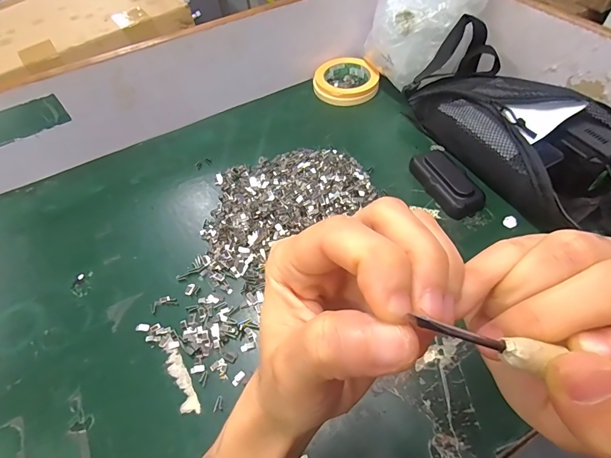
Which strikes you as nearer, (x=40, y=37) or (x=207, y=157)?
(x=207, y=157)

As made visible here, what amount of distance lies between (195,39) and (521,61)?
463 mm

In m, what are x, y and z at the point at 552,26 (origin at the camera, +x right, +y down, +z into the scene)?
(0.316, -0.259, 0.469)

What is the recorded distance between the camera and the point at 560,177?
429mm

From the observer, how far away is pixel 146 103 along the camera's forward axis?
0.54 metres

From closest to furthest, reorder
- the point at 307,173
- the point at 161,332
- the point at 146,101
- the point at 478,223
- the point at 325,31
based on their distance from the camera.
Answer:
the point at 161,332 < the point at 478,223 < the point at 307,173 < the point at 146,101 < the point at 325,31

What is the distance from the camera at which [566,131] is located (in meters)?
0.42

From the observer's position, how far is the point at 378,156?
1.740ft

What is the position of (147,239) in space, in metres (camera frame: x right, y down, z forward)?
(-0.199, 0.014, 0.460)

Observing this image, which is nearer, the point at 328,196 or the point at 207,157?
the point at 328,196

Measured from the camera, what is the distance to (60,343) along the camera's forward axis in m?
0.38

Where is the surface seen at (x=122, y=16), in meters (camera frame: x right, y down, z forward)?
(-0.328, -0.381, 0.655)

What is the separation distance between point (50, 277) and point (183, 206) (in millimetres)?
173

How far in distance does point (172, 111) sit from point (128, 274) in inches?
10.76

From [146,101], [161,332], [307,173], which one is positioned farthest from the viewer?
[146,101]

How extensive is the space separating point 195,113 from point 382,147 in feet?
0.99

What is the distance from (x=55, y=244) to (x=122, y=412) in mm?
242

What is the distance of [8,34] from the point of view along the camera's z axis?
0.63m

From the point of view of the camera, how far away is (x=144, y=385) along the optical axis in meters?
0.35

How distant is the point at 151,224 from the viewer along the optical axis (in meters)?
0.48

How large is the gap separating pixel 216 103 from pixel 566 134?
1.597ft

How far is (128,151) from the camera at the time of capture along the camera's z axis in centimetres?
56.9

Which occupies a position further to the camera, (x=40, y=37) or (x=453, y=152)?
(x=40, y=37)
